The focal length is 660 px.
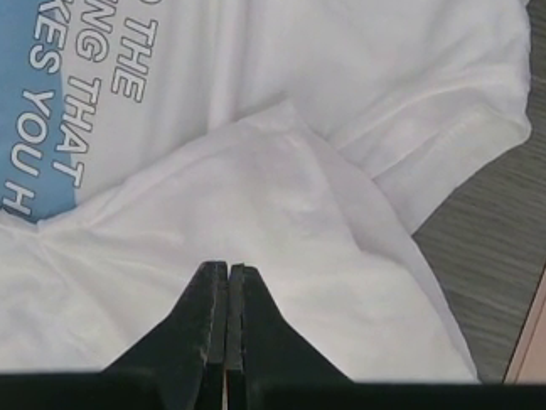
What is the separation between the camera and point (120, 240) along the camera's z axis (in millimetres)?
244

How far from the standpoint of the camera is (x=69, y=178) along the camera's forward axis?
0.843ft

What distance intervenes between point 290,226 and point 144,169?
5.7cm

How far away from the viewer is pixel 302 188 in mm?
237

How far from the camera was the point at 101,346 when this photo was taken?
258 mm

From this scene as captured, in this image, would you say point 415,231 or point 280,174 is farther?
point 415,231

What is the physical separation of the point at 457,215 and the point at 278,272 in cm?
7.8

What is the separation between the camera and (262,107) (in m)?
0.256

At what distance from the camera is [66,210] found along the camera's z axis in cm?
25.8

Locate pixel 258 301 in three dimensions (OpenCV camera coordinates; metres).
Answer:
(-0.003, 0.017, 0.116)

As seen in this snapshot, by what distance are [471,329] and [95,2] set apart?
0.199m

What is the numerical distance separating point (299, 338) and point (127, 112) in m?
0.176

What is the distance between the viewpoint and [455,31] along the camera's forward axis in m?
0.250

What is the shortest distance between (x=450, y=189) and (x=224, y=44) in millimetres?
105

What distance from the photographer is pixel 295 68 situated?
0.840 feet

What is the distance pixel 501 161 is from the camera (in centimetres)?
26.8

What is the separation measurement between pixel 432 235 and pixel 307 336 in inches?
2.56

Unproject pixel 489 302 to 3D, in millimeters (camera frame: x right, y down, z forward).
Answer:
(88, 40, 274)

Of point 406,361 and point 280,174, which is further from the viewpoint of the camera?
point 406,361

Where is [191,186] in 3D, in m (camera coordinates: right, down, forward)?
(-0.030, -0.007, 0.237)
